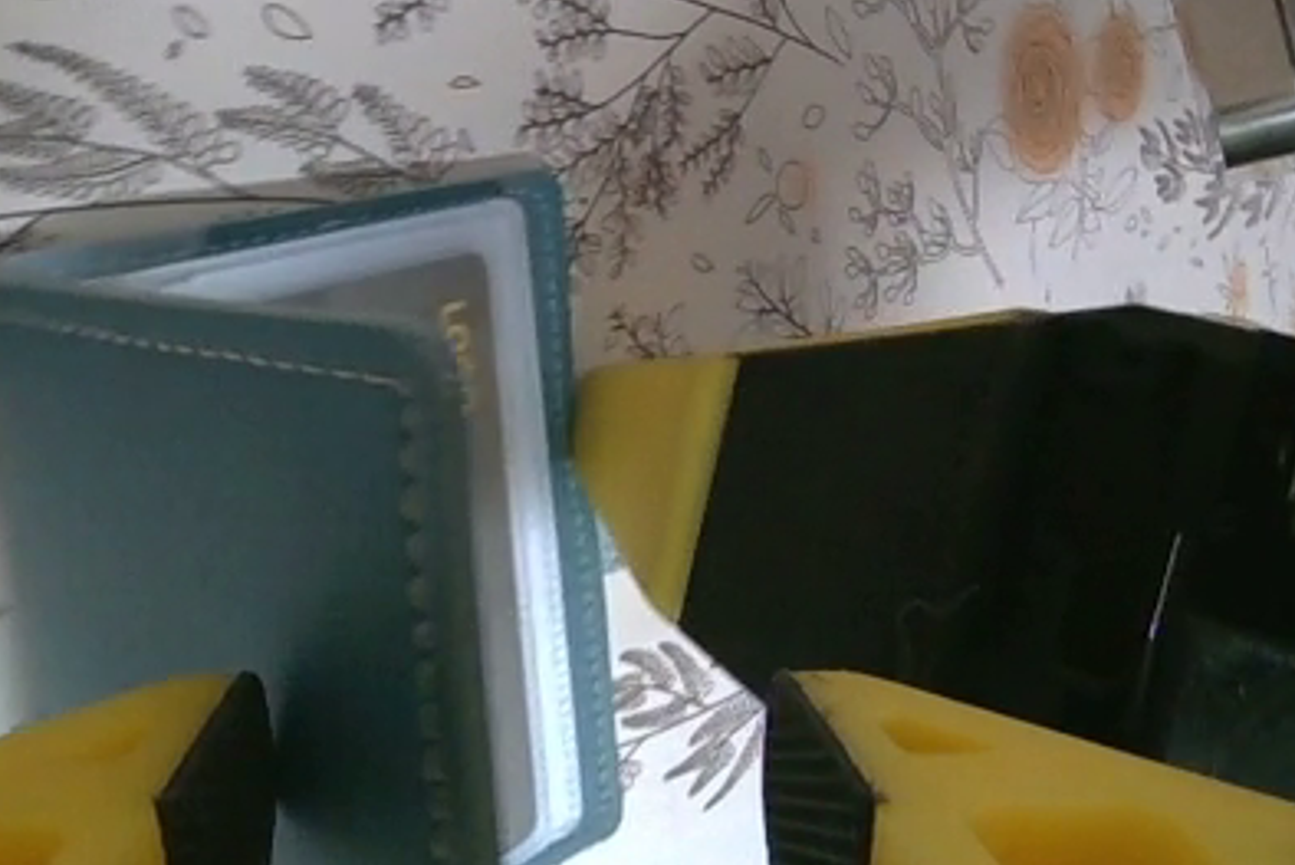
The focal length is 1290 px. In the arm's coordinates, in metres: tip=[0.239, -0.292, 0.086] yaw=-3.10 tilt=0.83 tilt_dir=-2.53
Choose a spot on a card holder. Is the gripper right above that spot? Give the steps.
Card holder: pixel (231, 481)
Spot straight below the gripper: (93, 550)
Gap right in the picture ≈ -0.013 m, after correcting for the viewing angle (in raw pixels, the point is right of the landing spot)
Gap up in the picture ≈ 0.018 m
Picture right, in the arm's axes = (cos(yaw), sin(yaw)) = (cos(-3.10), sin(-3.10)) = (-0.999, -0.042)
Picture up, in the arm's axes = (-sin(yaw), cos(yaw)) = (0.042, -0.999)
Move = gap right × picture right + gap up × picture up = -0.013 × (-0.999, -0.042) + 0.018 × (0.042, -0.999) = (0.014, -0.017) m
Target = tip + move = (0.239, -0.292) + (0.014, -0.017) = (0.253, -0.309) m
Length of the move = √(0.014² + (-0.017)²) = 0.022 m
Lined up (within 0.02 m)? 0.022 ≥ 0.02, so no
